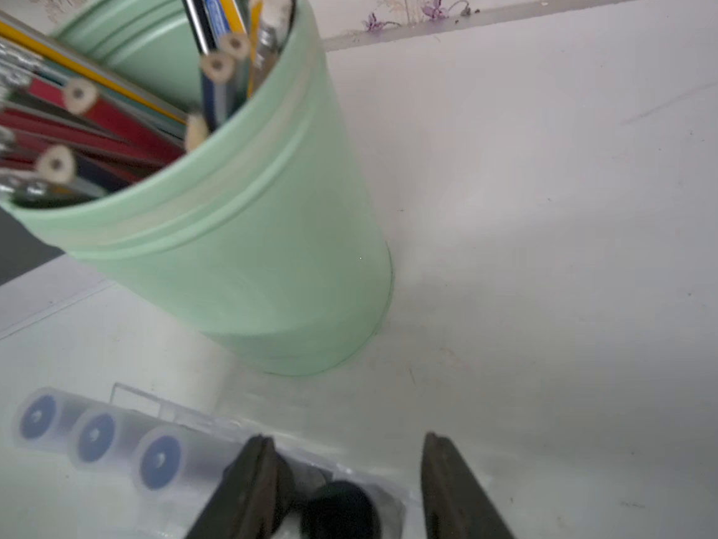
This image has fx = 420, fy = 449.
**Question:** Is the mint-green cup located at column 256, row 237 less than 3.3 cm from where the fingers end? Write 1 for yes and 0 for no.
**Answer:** 0

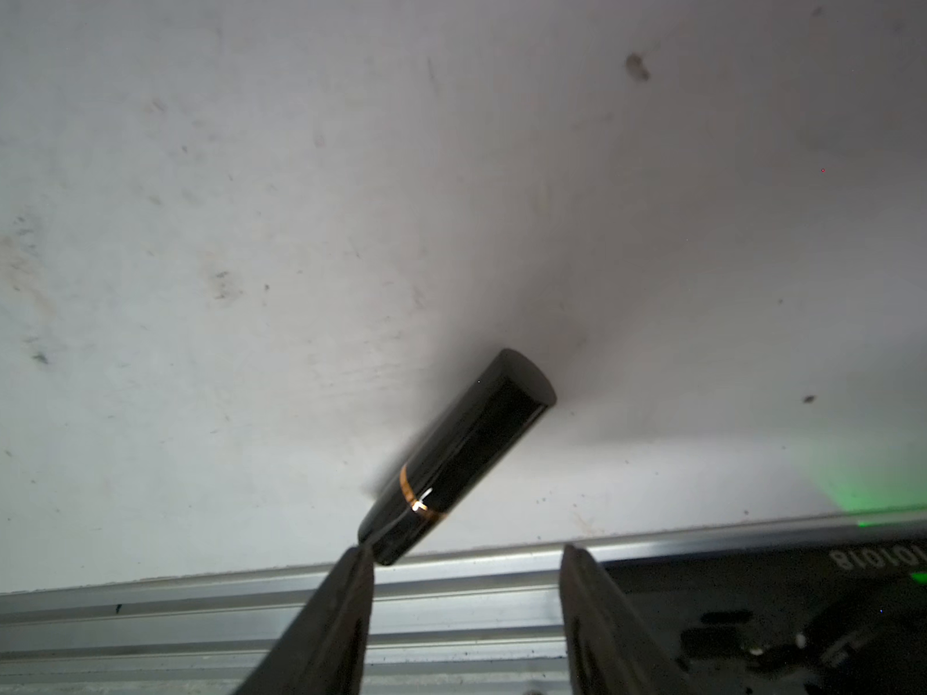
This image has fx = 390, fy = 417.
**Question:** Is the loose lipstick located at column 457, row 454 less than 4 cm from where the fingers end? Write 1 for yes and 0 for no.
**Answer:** 1

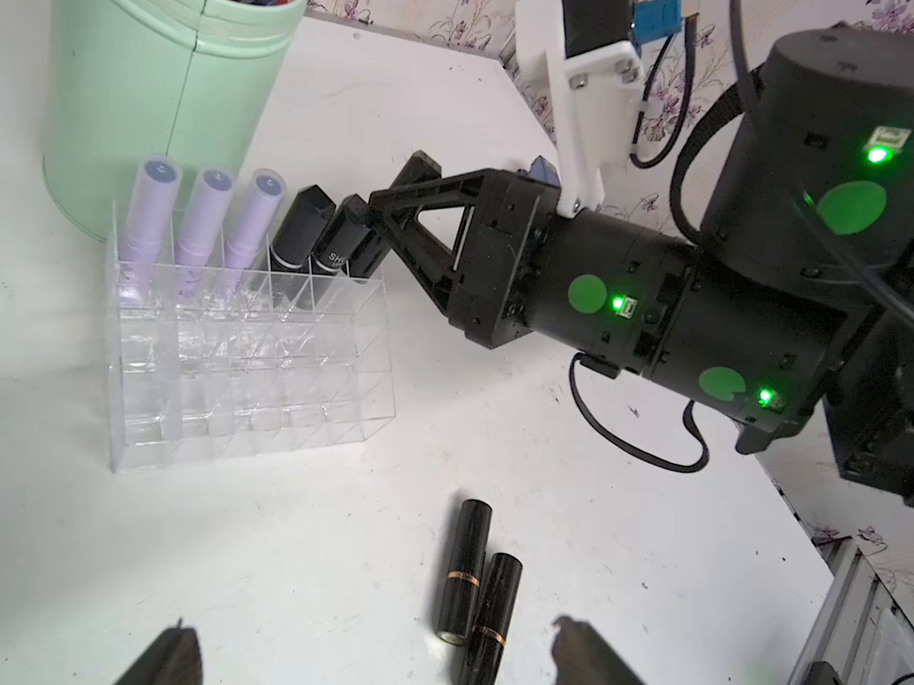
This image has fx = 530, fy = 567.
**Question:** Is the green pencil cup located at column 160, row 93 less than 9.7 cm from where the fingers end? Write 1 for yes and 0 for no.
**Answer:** 0

